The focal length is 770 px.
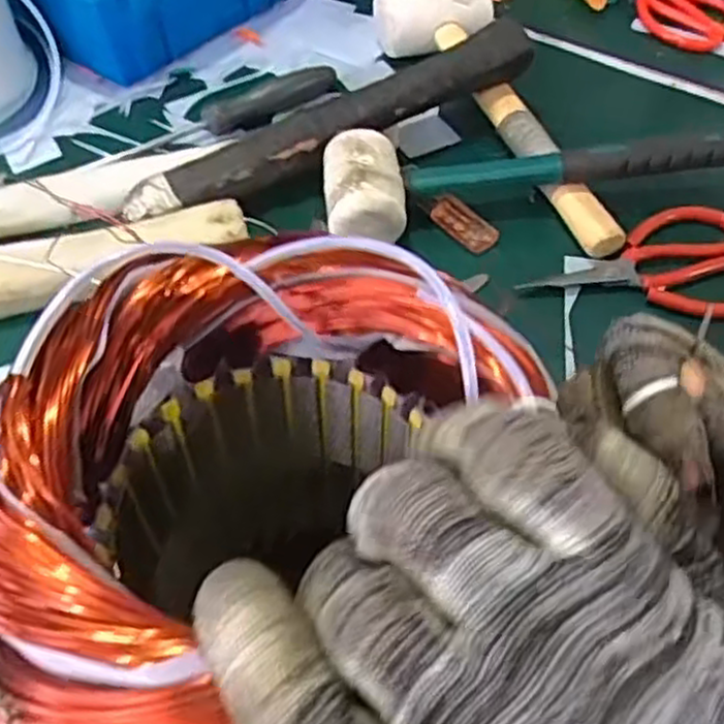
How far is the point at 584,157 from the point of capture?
0.470m

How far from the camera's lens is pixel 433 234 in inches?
19.34

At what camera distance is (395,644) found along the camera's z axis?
5.32 inches

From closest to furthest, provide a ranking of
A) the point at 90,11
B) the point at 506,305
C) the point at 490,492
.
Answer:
the point at 490,492
the point at 506,305
the point at 90,11

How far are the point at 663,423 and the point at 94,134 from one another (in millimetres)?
483

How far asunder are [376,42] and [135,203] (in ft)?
0.878

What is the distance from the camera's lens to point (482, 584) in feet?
0.459

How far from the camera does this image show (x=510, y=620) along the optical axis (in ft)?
0.456

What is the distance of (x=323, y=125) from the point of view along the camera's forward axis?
1.628ft

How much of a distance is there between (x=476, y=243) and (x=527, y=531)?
35.2cm

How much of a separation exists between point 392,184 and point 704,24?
0.380m

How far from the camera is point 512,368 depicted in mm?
192

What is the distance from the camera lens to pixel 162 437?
235 mm

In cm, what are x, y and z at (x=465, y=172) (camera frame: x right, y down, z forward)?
(6.6, -12.1, 48.1)

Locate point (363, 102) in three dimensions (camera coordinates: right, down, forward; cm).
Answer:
(0.2, -16.8, 49.5)

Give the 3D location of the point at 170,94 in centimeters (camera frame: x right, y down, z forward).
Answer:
(-14.1, -20.2, 59.2)

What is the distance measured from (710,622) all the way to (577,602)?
0.036 metres

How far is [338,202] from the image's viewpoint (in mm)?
453

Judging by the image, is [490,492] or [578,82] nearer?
[490,492]

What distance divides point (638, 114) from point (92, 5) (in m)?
0.404

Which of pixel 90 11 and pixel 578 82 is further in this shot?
pixel 578 82

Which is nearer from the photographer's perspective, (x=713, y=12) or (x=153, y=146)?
(x=153, y=146)

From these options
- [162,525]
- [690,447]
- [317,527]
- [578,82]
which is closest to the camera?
[690,447]
